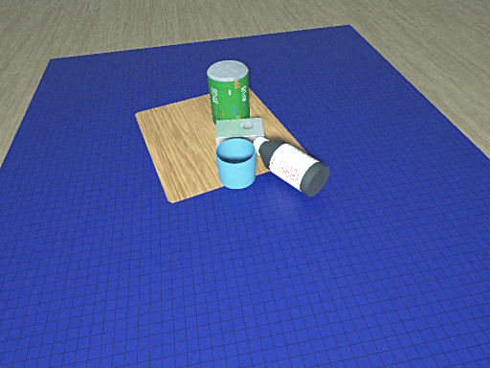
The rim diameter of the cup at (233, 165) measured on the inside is 61 mm.
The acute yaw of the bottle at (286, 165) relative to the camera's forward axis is 41°.
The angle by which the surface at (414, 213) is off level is 0°.
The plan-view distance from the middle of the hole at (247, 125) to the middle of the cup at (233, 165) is 103 mm.
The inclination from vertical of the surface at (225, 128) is 90°.
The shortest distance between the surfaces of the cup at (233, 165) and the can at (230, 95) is 95 mm.
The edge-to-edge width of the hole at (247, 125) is 26 mm.
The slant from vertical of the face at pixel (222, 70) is 90°.
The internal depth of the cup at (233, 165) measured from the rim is 47 mm.
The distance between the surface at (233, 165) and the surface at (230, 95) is 160 mm.
